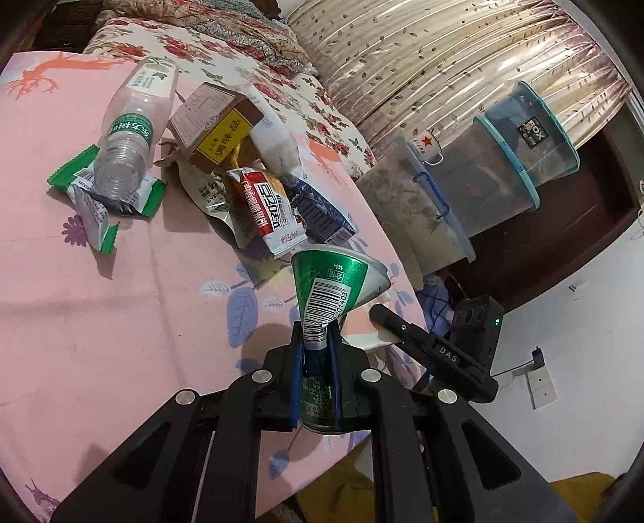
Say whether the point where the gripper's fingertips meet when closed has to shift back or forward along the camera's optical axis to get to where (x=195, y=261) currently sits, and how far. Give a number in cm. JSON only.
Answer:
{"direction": "forward", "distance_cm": 4.1}

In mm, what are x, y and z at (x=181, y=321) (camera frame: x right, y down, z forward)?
(-88, 33, 143)

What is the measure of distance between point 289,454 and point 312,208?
0.25 meters

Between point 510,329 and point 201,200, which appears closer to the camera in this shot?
point 201,200

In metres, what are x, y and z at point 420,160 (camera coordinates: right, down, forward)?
(0.329, -0.347, 0.672)

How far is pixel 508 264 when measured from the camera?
1.24 meters

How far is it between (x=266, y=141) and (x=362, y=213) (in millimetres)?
360

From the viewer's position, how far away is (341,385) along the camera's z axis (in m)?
0.07

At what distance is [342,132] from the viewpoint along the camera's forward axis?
1143 mm

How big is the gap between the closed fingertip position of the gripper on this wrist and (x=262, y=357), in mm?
69

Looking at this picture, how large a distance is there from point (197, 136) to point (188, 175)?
0.05m

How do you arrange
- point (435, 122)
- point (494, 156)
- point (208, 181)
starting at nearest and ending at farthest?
point (208, 181), point (494, 156), point (435, 122)

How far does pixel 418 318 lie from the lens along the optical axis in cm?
46.7

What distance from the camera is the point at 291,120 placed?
29.07 inches

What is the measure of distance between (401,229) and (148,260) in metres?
0.73

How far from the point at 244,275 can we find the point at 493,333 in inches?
10.31

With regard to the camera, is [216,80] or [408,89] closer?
[216,80]

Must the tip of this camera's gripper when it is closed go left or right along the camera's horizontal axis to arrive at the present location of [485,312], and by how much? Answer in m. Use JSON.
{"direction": "right", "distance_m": 0.188}

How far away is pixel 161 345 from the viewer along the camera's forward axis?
124 millimetres

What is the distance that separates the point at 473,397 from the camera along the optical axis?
196 millimetres

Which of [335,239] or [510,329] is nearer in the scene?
[335,239]

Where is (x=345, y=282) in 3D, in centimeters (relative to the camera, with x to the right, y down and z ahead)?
(1.3, 0.5, 11.0)

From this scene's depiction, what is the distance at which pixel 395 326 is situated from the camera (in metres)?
0.24

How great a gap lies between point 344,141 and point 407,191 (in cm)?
55.8

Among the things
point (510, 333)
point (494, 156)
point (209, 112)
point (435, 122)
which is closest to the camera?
point (209, 112)

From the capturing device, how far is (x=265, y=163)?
0.672 feet

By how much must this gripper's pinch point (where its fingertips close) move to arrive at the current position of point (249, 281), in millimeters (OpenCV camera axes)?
(-55, -25, 73)
